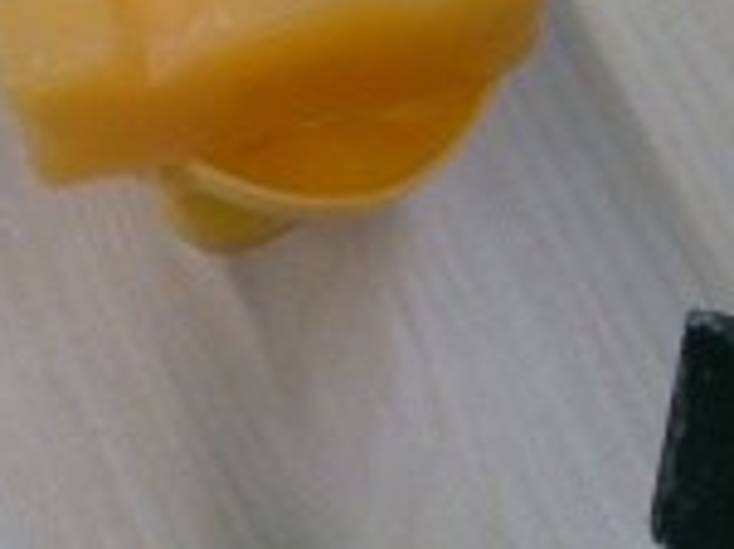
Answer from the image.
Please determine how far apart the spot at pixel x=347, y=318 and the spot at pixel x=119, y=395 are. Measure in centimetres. Roughly 4.5 centimetres
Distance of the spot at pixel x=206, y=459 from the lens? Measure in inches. Roughly 7.4 inches
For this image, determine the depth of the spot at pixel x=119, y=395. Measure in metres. Roughly 0.190 metres
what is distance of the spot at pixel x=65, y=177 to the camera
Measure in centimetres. Roughly 13.7 centimetres
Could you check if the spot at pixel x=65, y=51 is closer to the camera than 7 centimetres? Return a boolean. False
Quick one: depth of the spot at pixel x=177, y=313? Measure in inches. Roughly 7.7 inches
